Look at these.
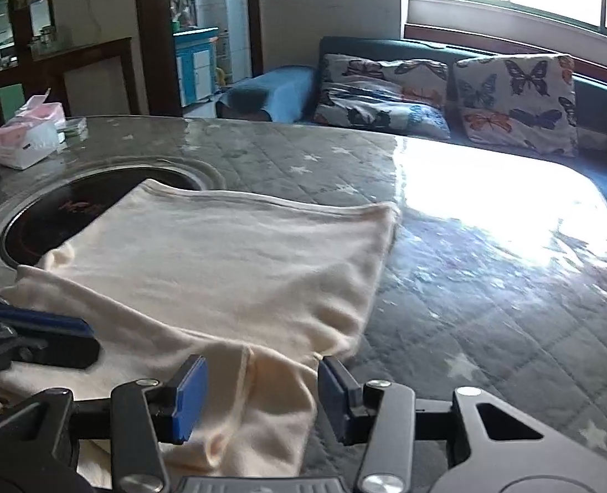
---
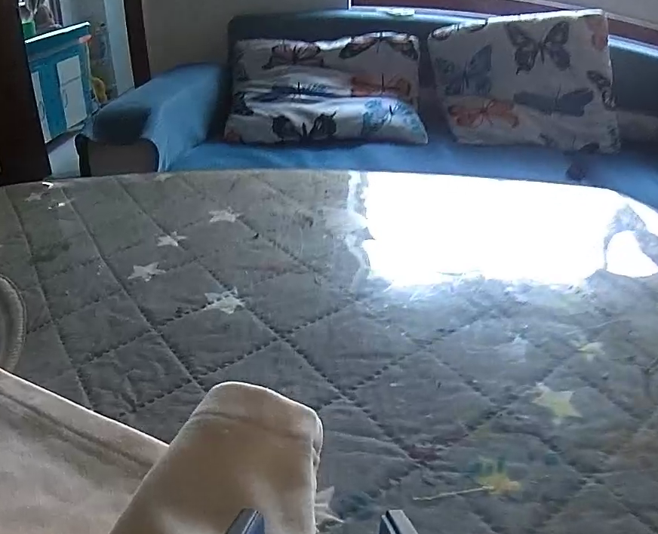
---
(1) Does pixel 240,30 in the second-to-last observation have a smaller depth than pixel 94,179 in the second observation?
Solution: No.
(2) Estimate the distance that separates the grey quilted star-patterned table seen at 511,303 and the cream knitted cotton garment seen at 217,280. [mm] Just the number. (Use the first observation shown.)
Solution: 228
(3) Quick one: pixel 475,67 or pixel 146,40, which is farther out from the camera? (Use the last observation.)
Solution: pixel 146,40
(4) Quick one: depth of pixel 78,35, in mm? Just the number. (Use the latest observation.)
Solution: 3101
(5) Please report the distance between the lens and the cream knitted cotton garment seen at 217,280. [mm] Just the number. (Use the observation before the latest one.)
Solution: 301
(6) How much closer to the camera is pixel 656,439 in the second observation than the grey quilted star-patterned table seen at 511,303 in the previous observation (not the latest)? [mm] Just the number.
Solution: 57
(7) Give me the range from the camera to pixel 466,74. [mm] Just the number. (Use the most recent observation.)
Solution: 1730
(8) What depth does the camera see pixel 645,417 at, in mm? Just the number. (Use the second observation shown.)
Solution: 250
